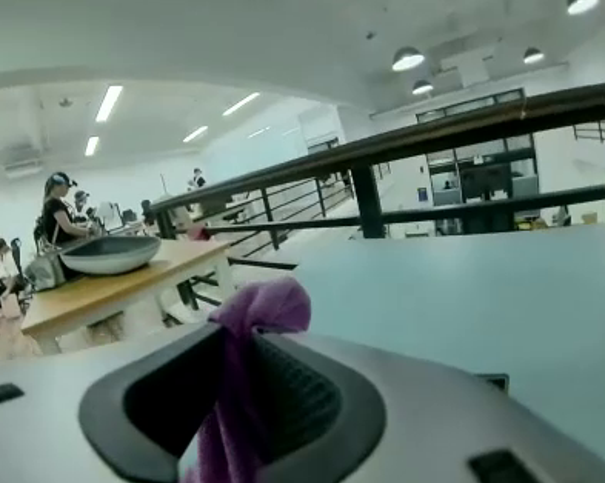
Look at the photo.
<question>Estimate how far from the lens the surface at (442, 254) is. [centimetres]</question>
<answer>47.5</answer>
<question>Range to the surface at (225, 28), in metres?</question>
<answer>1.799</answer>
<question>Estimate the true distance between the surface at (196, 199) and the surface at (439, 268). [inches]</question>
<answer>46.3</answer>
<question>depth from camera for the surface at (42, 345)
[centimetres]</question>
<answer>38.4</answer>
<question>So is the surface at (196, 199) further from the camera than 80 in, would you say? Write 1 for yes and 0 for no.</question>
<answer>0</answer>
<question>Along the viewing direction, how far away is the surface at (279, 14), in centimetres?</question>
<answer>231.4</answer>
